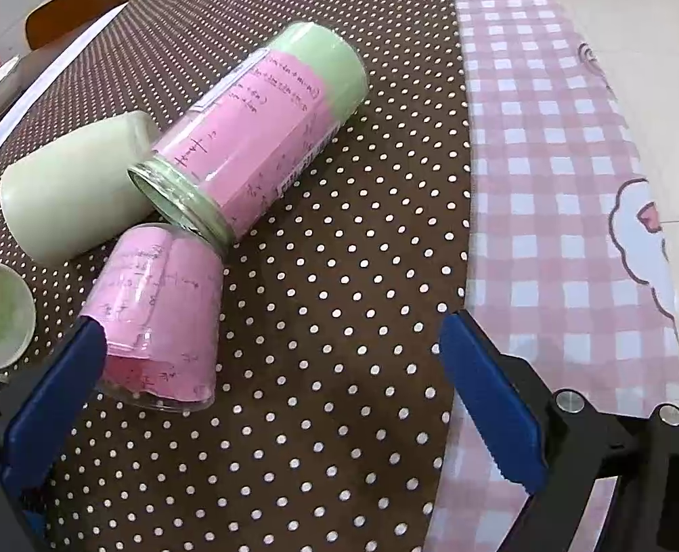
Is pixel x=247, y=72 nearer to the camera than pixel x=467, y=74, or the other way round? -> Pixel x=247, y=72
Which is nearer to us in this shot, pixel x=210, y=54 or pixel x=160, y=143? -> Pixel x=160, y=143
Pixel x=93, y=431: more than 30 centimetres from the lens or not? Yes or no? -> No
